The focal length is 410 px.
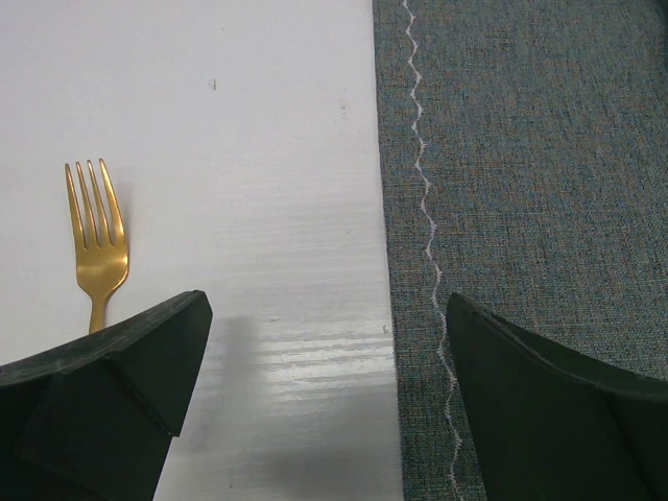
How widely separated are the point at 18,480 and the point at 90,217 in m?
0.160

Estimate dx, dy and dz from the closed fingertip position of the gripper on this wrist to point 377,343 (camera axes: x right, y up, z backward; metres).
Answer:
(0.022, -0.024, -0.032)

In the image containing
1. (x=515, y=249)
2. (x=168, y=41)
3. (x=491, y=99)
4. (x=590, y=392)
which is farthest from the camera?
(x=168, y=41)

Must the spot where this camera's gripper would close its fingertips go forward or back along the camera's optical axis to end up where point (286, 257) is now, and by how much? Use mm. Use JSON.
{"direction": "forward", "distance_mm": 47}

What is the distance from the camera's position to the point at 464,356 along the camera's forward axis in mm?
130

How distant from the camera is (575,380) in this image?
0.071 metres

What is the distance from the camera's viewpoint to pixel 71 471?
3.03 inches

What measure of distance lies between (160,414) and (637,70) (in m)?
0.281

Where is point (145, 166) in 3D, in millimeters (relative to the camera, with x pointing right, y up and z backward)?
(-103, 47, -217)

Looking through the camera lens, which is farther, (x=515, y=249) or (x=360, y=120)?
(x=360, y=120)

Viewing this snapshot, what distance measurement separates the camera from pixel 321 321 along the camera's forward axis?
0.611 feet

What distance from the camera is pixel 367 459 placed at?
0.547 ft

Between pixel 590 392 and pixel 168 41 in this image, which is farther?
pixel 168 41

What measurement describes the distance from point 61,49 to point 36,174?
88 millimetres

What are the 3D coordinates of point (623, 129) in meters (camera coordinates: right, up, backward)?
(0.149, 0.065, -0.210)

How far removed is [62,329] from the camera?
18.9 centimetres

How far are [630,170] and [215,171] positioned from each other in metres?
0.212

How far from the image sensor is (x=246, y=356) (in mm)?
182

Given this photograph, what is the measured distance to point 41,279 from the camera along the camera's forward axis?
0.649 feet

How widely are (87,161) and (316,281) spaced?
0.444 ft

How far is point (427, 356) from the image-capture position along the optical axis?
0.179 metres

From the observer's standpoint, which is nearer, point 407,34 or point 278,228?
point 278,228

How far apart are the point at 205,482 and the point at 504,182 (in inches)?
7.62

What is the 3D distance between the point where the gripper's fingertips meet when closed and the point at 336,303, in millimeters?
40

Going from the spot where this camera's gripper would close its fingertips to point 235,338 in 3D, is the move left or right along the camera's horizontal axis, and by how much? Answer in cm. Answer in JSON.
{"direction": "left", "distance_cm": 4.2}

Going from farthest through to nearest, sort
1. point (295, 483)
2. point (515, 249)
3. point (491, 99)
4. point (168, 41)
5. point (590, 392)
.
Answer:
point (168, 41) → point (491, 99) → point (515, 249) → point (295, 483) → point (590, 392)

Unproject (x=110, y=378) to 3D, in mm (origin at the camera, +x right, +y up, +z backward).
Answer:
(-50, -27, -89)
